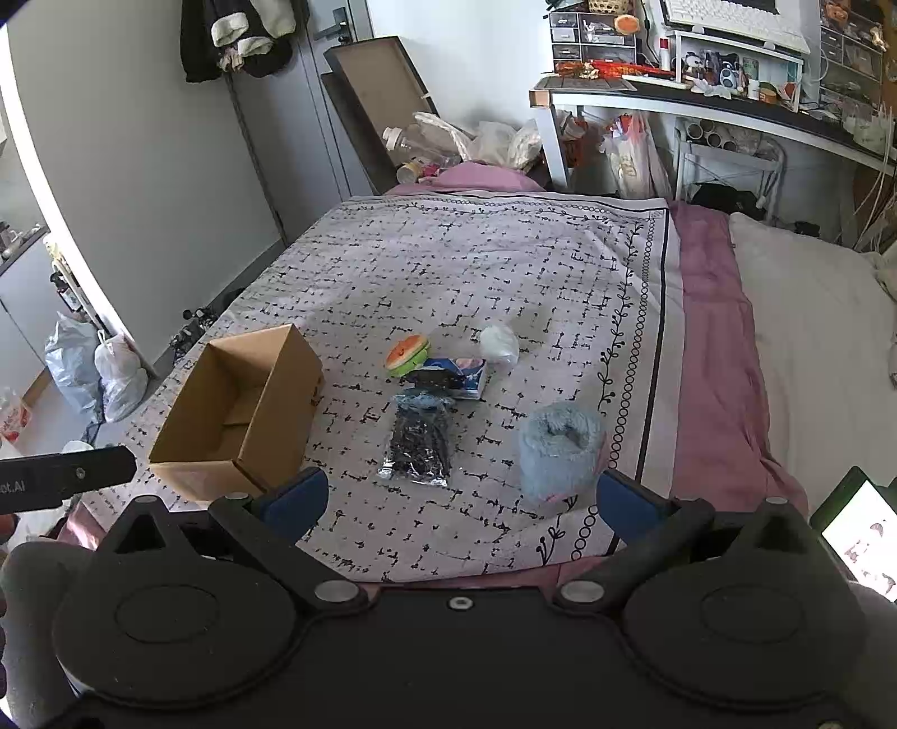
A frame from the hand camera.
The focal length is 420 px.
**Question:** What's the as-the-crow-flies distance from the fluffy light blue roll at (560, 448) to the small white pouch at (499, 345)?
**Answer:** Just about 6.5in.

**Question:** Please report the distance between the lens and the blue packet.
**Answer:** Looks like 16.4in.

**Question:** Looking at the fluffy light blue roll, how wide is it?
**Answer:** Roughly 2.7in.

**Question:** From the camera, how far is the small white pouch?
**Answer:** I'd estimate 18.2in.

**Question:** What distance separates the fluffy light blue roll from the camera?
**Answer:** Close to 13.1in.

